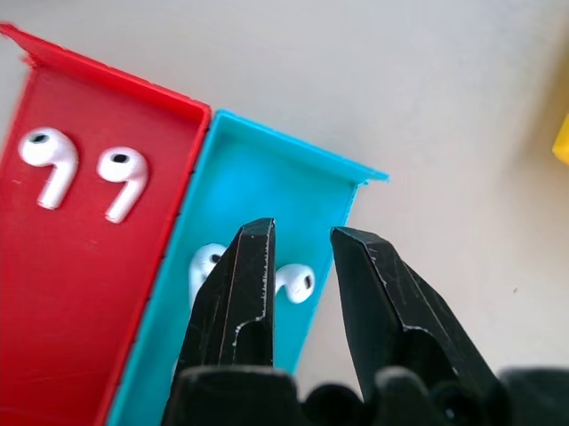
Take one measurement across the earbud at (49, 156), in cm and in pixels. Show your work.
Actual span ~ 2.8 cm
Endpoints: (39, 129), (64, 195)
Span in the image = sqrt((64 - 39)**2 + (195 - 129)**2) = 71 px
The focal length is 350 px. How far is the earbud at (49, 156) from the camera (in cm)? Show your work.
Depth = focal length * actual span / span in the image = 350 * 2.8 / 71 = 13.8 cm
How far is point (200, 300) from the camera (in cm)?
6.5
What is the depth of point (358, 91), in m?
0.17
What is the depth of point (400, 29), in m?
0.17
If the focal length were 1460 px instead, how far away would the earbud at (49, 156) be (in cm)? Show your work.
Depth = focal length * actual span / span in the image = 1460 * 2.8 / 71 = 57.6 cm
